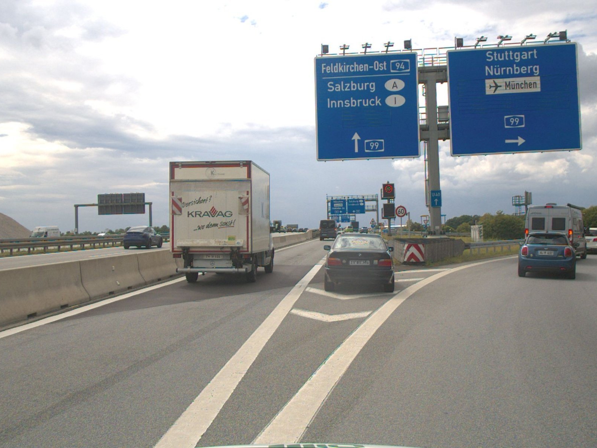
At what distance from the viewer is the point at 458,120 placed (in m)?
33.6

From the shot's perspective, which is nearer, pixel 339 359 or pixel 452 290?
pixel 339 359

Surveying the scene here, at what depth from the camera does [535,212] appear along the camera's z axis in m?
27.7

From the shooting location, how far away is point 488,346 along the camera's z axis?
7.88 metres

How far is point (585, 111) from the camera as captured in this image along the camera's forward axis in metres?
32.5

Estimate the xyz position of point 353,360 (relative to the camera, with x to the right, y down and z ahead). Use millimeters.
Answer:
(629, 1500, 6996)

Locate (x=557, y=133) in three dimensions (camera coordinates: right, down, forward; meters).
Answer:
(14.15, -4.73, 33.28)

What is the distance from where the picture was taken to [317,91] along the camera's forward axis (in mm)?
34076

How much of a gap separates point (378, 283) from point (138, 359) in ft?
24.9

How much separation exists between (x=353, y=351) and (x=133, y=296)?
7346 mm

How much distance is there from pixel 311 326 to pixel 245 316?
5.02 feet

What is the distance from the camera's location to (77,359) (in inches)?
276

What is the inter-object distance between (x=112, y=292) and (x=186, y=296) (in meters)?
1.89

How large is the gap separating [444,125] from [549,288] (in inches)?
771

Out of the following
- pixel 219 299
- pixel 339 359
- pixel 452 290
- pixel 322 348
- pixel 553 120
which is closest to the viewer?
pixel 339 359

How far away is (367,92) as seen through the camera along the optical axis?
111ft

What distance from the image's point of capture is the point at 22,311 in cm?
1004

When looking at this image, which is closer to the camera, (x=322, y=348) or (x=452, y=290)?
(x=322, y=348)

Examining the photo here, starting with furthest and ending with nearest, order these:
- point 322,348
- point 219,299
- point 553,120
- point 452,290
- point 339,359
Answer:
point 553,120, point 452,290, point 219,299, point 322,348, point 339,359

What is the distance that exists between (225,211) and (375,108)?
68.1 feet

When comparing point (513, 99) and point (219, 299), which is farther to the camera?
point (513, 99)

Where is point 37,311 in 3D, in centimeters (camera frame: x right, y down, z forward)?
(-458, 145, 1046)

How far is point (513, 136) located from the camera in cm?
3341
